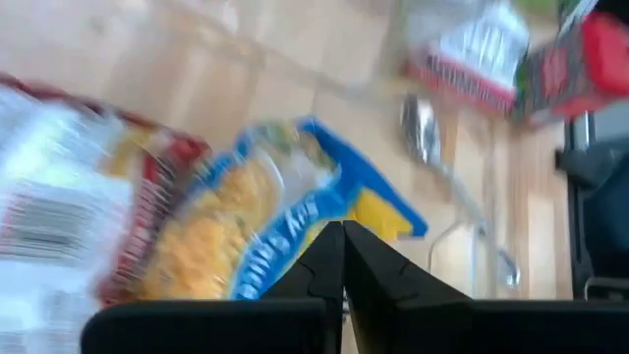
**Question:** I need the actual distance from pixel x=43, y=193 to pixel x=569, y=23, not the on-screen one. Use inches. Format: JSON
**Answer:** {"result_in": 20.2}

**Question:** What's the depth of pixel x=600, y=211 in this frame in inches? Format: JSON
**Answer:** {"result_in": 12.7}

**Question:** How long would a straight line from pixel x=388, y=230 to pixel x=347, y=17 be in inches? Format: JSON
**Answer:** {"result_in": 7.9}

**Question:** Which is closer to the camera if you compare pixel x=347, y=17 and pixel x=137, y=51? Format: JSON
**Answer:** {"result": "pixel x=137, y=51"}

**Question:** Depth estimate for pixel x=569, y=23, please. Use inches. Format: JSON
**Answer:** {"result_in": 14.7}

